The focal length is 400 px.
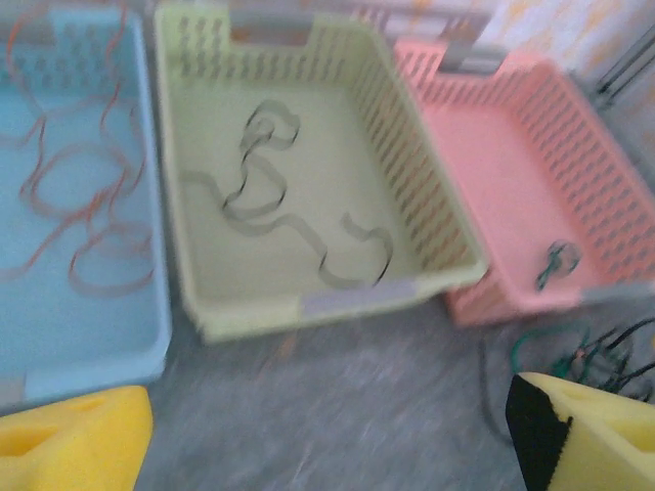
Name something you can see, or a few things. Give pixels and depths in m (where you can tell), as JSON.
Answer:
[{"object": "green basket", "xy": [328, 297], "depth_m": 0.246}, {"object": "dark squiggly cable", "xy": [271, 210]}, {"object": "blue basket", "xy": [103, 349], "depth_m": 0.273}]

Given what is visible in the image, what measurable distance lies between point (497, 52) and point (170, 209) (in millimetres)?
395

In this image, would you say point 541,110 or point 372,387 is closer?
point 372,387

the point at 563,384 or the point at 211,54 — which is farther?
the point at 211,54

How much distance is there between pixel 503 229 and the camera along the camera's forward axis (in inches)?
16.64

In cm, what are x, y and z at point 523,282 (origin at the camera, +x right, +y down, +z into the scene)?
(19.8, 3.6, 39.4)

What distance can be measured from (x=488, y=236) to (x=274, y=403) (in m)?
0.270

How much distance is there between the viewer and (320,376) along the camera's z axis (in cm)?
30.4

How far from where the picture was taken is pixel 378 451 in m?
0.288

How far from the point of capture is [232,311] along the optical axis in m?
0.227

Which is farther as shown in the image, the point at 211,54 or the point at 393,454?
the point at 211,54

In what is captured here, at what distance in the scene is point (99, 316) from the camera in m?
0.282

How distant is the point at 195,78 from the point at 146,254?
189 millimetres

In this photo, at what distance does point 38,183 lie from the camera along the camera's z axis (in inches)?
12.58

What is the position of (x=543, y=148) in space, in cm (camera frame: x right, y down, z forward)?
(26.4, -11.6, 47.6)

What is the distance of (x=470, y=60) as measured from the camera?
44.2 cm

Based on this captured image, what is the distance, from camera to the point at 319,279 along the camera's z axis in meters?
0.341

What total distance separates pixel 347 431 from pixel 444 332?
12.1 centimetres
